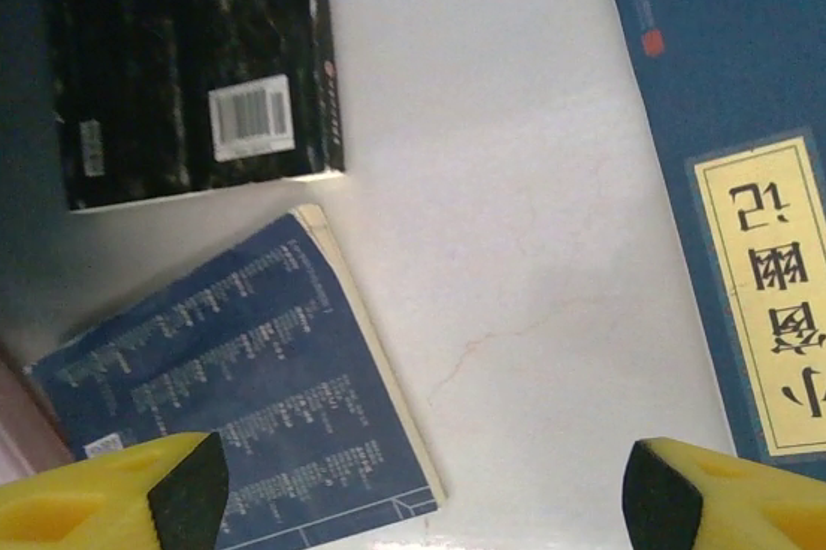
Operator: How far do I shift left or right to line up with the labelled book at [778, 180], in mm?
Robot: 105 to the right
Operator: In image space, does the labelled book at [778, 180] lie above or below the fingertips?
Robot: above
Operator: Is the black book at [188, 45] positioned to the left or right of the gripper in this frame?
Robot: left
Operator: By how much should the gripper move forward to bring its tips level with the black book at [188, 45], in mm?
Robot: 191
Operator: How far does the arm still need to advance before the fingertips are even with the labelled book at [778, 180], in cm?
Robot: 9.7
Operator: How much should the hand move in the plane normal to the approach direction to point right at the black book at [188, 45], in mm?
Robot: 100 to the left, 40 up
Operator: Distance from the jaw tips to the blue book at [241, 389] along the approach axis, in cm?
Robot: 13.1
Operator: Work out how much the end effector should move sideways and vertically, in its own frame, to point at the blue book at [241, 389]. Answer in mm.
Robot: 79 to the left, 94 down
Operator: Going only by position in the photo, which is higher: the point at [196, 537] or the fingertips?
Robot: the fingertips
